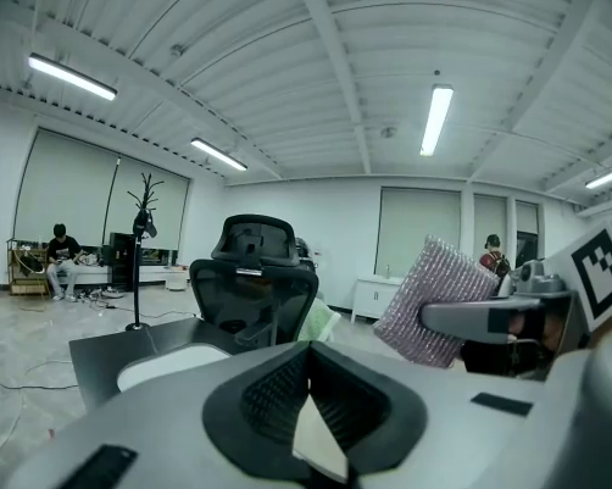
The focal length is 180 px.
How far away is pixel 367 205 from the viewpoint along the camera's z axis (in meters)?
3.509

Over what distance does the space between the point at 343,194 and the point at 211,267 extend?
343.2 cm

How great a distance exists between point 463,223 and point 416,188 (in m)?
1.124

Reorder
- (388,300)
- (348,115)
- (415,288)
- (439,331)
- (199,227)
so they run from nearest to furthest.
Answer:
(439,331) → (415,288) → (348,115) → (388,300) → (199,227)

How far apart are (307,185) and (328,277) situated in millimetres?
2034

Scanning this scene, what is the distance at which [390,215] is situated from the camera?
336.9cm

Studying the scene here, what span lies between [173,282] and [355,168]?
4362 millimetres

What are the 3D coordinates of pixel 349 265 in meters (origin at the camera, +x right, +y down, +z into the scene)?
(0.839, 0.400, 3.488)

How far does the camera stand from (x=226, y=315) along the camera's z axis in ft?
2.278

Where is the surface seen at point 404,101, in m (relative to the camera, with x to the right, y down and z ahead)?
(1.116, -1.654, 1.668)

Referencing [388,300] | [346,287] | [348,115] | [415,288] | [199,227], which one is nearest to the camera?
[415,288]

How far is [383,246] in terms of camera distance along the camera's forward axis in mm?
3348

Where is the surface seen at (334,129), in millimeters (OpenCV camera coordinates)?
(418, -1703, 2471)

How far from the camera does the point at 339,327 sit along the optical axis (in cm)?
265.4

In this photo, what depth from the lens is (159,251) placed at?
3.550 metres

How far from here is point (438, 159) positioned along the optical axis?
8.679ft

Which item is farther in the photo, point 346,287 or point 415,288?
point 346,287

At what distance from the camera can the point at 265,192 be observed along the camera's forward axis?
14.188 feet

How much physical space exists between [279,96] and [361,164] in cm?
206.0

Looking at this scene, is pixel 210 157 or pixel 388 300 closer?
pixel 388 300

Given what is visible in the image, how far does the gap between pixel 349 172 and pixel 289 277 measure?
3.361 meters

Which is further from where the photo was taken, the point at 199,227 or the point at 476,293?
the point at 199,227

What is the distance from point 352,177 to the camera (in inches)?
144.32
